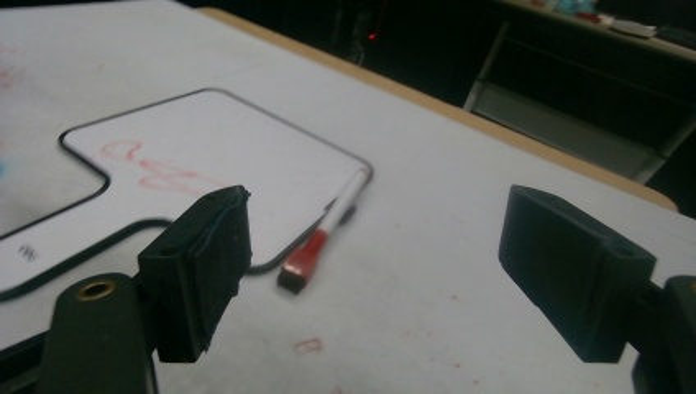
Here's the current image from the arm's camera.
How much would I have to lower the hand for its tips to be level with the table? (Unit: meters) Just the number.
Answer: 0.104
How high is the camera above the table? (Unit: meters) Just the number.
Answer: 0.177
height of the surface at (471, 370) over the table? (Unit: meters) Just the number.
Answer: 0.000
